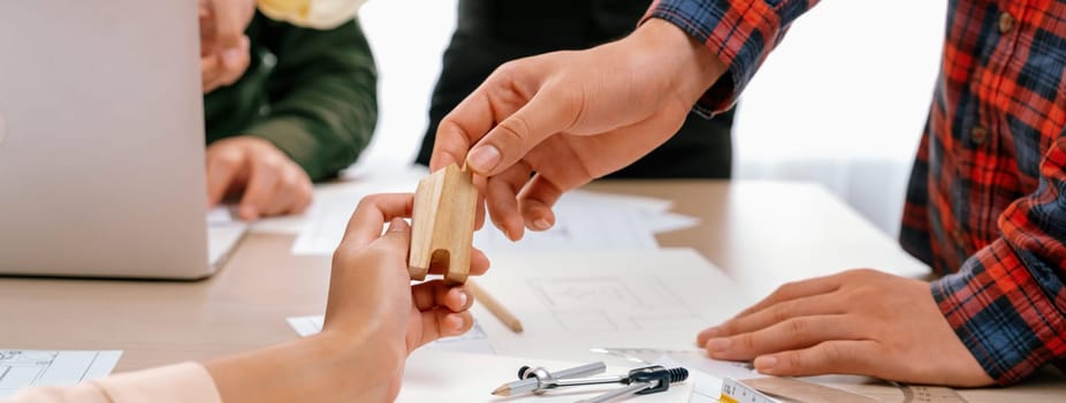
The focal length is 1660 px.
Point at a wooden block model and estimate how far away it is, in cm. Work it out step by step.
Pixel: (443, 225)
Opposite edges: (444, 280), (452, 164)
Apparent size = √((452 - 444)² + (280 - 164)²) = 116 px
True size ≈ 7.5 cm
Depth = focal length · true size / apparent size = 1660 · 7.5 / 116 = 107.3 cm
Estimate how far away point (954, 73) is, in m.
1.30
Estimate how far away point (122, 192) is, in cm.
127.3
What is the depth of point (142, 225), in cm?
128.7
